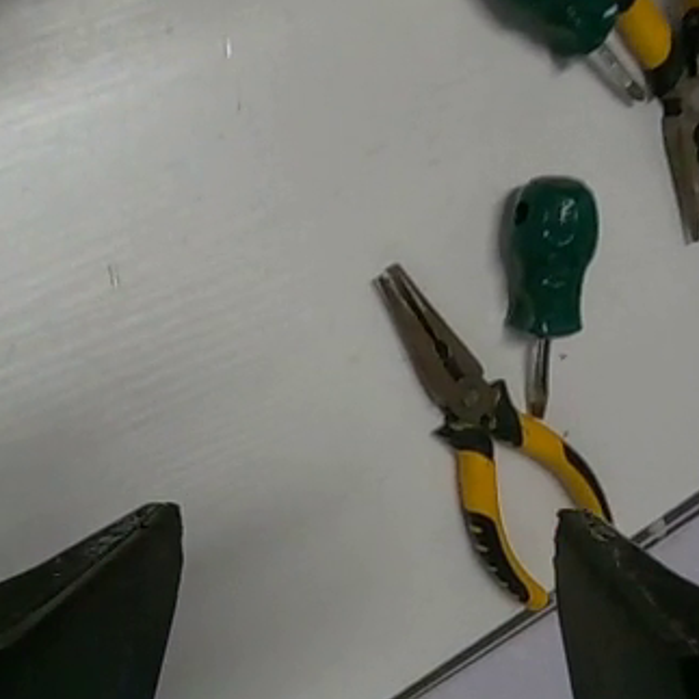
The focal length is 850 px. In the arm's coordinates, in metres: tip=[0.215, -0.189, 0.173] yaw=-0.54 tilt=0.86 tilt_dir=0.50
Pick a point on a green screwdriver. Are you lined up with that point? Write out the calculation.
Green screwdriver: pixel (552, 210)
Spot straight below the gripper: (145, 410)
Error right in the image ≈ 0.143 m
Error up in the image ≈ 0.068 m
Image right, in the arm's axes = (cos(yaw), sin(yaw)) = (cos(-0.54), sin(-0.54)) = (0.858, -0.514)
Image up, in the arm's axes = (-sin(yaw), cos(yaw)) = (0.514, 0.858)
Move = error right * image right + error up * image up = 0.143 * (0.858, -0.514) + 0.068 * (0.514, 0.858) = (0.158, -0.015) m
New position = tip + move = (0.215, -0.189) + (0.158, -0.015) = (0.373, -0.204) m
Length of the move = sqrt(0.158^2 + (-0.015)^2) = 0.159 m
Lined up (within 0.02 m)? 0.159 >= 0.02, so no
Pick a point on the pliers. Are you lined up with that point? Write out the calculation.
Pliers: pixel (481, 412)
Spot straight below the gripper: (145, 410)
Error right in the image ≈ 0.128 m
Error up in the image ≈ -0.009 m
Image right, in the arm's axes = (cos(yaw), sin(yaw)) = (cos(-0.54), sin(-0.54)) = (0.858, -0.514)
Image up, in the arm's axes = (-sin(yaw), cos(yaw)) = (0.514, 0.858)
Move = error right * image right + error up * image up = 0.128 * (0.858, -0.514) + (-0.009) * (0.514, 0.858) = (0.105, -0.074) m
New position = tip + move = (0.215, -0.189) + (0.105, -0.074) = (0.320, -0.263) m
Length of the move = sqrt(0.105^2 + (-0.074)^2) = 0.128 m
Lined up (within 0.02 m)? 0.128 >= 0.02, so no
